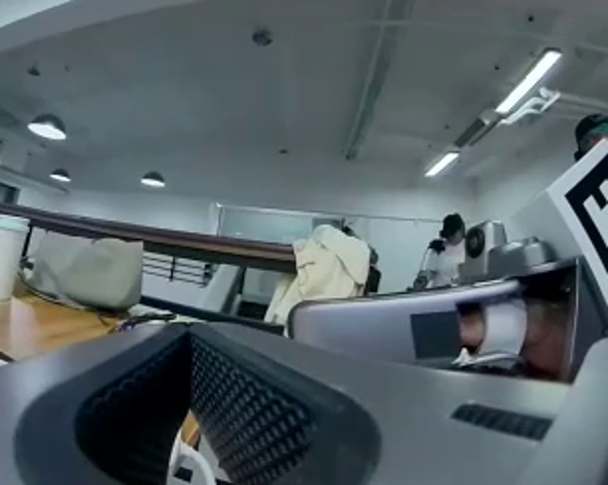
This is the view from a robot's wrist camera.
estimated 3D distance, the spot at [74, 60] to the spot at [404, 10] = 387.5 centimeters
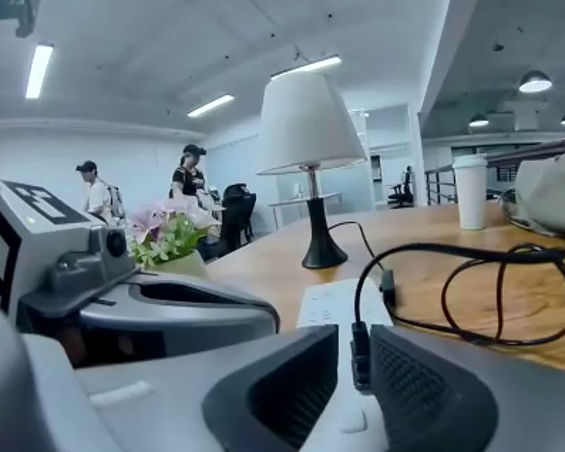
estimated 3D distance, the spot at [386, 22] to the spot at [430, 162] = 350.7 centimeters
